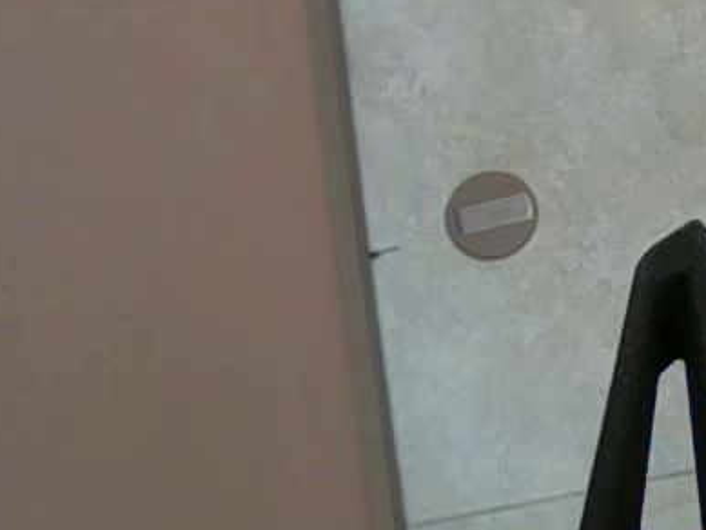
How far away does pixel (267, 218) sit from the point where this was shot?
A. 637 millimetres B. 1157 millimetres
A.
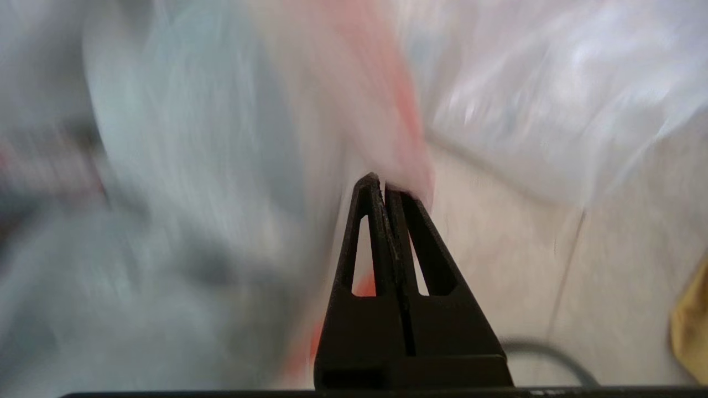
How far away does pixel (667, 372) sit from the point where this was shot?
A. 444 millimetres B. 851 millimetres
A.
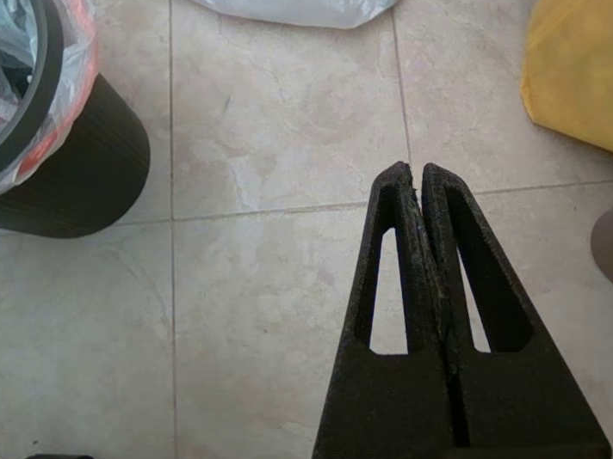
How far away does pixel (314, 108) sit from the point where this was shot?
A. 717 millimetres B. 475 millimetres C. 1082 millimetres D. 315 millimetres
A.
